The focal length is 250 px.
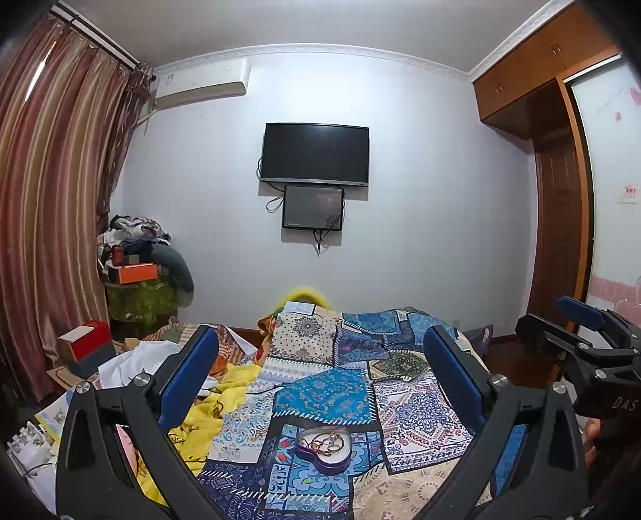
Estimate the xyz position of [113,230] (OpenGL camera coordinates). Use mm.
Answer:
(-1653, 221, -1434)

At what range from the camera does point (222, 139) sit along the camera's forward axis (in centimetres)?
162.3

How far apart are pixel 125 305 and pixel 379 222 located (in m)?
1.89

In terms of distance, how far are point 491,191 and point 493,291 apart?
883 millimetres

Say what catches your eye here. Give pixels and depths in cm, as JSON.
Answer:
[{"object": "smaller screen", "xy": [314, 207], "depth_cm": 161.7}, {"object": "patchwork bedspread", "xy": [417, 403], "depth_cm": 41.5}, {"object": "yellow cloth", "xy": [223, 403], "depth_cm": 50.8}, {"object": "heart-shaped tin", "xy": [324, 449], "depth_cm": 32.6}, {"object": "dark television", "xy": [314, 154], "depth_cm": 158.6}]

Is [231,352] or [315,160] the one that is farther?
[315,160]

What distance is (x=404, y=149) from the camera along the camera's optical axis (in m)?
1.66

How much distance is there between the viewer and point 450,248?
5.716 ft

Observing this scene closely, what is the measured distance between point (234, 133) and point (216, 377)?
164.8cm

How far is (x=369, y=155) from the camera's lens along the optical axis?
5.440ft

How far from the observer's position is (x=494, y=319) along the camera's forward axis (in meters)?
1.83

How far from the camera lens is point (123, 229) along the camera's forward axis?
1.36m

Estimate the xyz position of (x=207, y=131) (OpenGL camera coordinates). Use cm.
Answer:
(-89.9, 100.1, -161.1)

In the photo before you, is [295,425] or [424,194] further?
[424,194]

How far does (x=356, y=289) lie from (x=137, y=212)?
6.363ft

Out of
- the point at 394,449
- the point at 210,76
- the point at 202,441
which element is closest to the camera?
the point at 394,449

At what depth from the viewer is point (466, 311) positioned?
1810 mm

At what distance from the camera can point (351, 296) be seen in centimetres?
177.0
